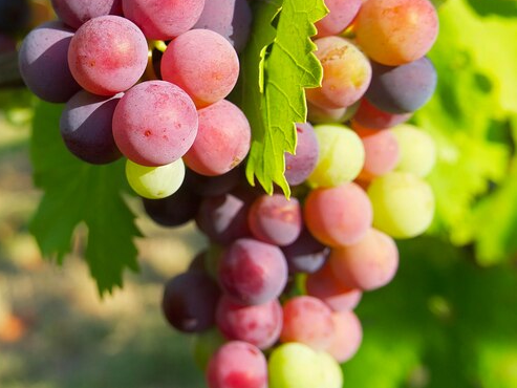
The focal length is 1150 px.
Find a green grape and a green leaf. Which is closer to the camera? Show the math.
Green grape: pixel (402, 205), depth ~ 25.9 cm
Green leaf: pixel (80, 203), depth ~ 28.8 cm
Compare the depths: 25.9 < 28.8
Answer: green grape
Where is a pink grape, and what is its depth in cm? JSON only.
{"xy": [154, 123], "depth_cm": 20.4}
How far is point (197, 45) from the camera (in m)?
0.213
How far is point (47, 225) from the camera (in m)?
0.294
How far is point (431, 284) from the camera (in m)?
0.382
